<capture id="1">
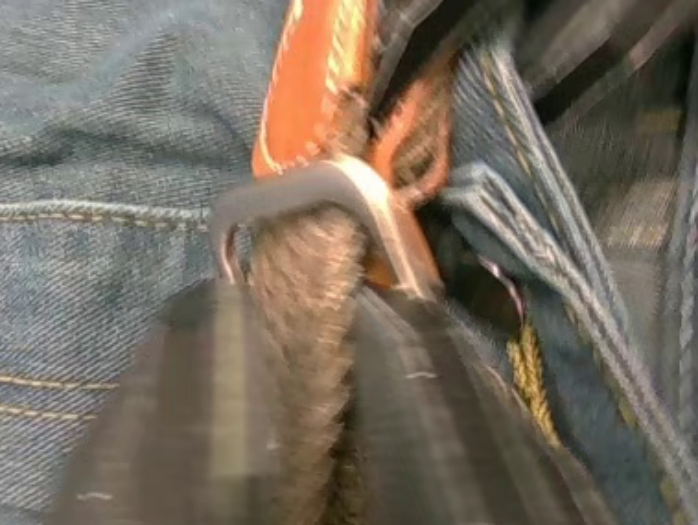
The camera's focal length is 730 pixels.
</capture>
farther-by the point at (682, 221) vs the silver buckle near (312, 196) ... 0.029 m.
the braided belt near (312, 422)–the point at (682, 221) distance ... 0.077 m.
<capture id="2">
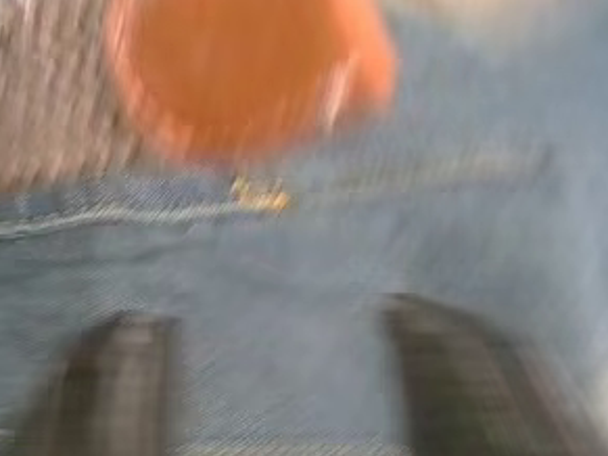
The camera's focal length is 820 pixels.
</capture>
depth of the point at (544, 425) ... 0.074 m.
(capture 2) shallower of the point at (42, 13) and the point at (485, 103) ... The point at (42, 13).
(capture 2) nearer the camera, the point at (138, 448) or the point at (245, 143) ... The point at (138, 448).
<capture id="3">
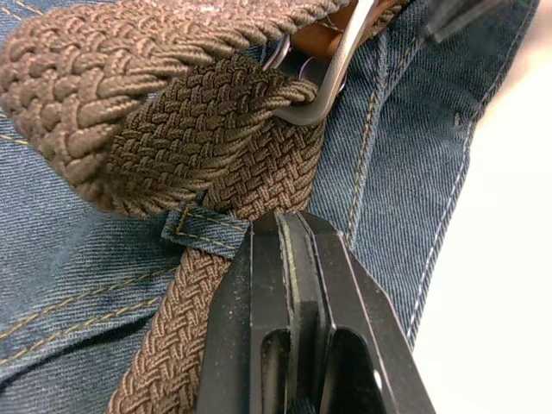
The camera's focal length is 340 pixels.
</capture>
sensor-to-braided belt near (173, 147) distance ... 0.081 m.
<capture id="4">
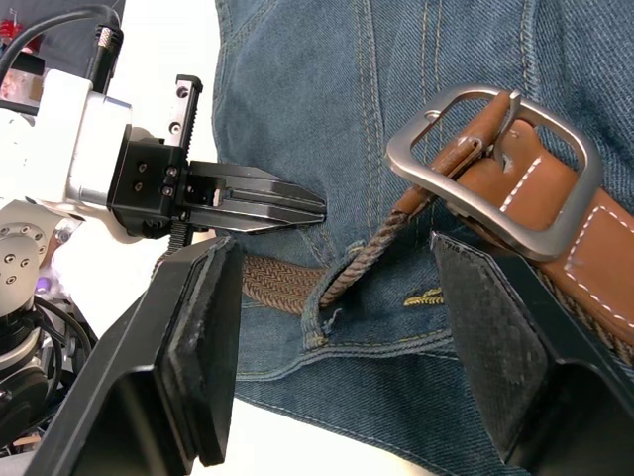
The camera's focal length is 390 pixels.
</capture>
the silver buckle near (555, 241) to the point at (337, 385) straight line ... 0.104 m.
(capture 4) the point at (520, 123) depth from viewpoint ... 0.098 m.
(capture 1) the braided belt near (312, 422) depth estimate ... 0.081 m.
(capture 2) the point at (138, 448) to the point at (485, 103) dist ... 0.296 m.
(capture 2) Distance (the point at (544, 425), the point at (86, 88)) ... 0.084 m.
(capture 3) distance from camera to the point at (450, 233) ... 0.110 m.
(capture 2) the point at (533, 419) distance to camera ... 0.075 m.
